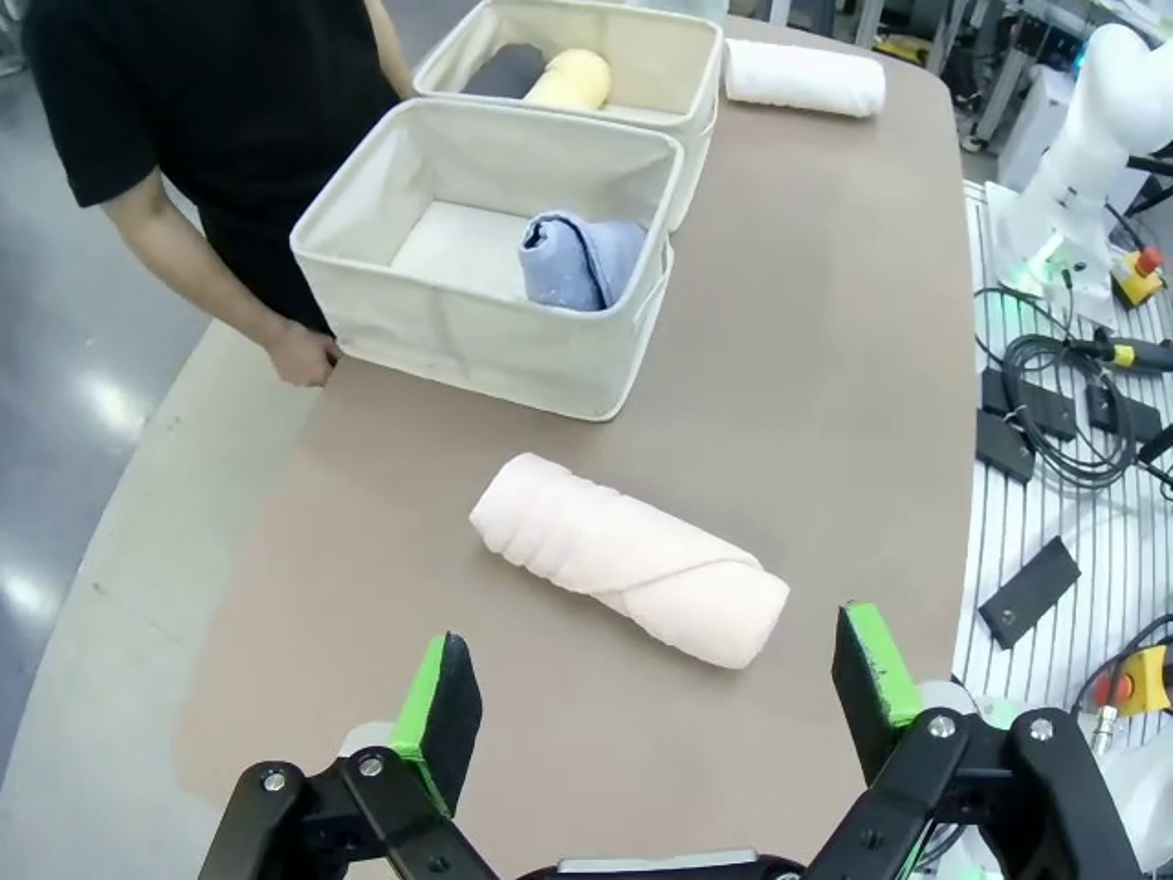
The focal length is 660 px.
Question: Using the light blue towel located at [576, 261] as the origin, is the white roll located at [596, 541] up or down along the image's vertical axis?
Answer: Down.

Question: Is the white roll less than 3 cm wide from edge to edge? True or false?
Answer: False.

